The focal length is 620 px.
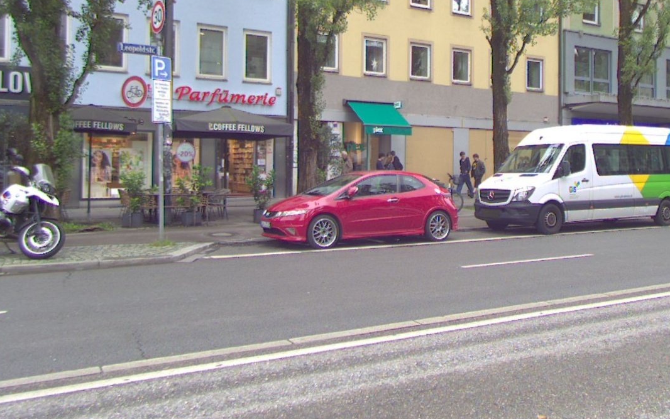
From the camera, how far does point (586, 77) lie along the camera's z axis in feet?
100

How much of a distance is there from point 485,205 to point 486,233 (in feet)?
5.40

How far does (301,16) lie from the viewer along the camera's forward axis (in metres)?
16.5

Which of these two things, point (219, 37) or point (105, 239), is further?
point (219, 37)

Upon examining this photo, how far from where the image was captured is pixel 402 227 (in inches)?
493

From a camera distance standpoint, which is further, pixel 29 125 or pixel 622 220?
pixel 622 220

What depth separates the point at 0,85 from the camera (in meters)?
18.9

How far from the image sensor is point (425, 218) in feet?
41.7

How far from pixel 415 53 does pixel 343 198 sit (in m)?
21.2

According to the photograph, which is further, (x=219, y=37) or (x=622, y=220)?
(x=219, y=37)

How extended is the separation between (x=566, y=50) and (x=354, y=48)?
11933 mm

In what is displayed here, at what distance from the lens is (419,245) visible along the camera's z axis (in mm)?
11285

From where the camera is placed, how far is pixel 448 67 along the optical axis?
2657cm

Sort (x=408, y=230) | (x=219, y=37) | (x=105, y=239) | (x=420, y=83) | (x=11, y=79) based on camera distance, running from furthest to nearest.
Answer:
(x=420, y=83) → (x=219, y=37) → (x=11, y=79) → (x=408, y=230) → (x=105, y=239)

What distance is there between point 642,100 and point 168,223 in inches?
988

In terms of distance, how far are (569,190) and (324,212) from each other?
6.39 m

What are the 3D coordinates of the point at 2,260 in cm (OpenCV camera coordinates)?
(-480, 69, 936)

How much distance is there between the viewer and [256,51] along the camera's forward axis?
91.5 ft

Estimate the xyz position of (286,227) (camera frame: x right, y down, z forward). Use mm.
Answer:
(-893, 304, 11614)

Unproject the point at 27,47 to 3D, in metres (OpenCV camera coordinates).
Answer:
(-6.52, -3.33, 13.28)

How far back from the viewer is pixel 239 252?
10502 millimetres

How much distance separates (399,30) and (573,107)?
419 inches

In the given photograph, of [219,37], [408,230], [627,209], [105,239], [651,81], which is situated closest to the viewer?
[105,239]
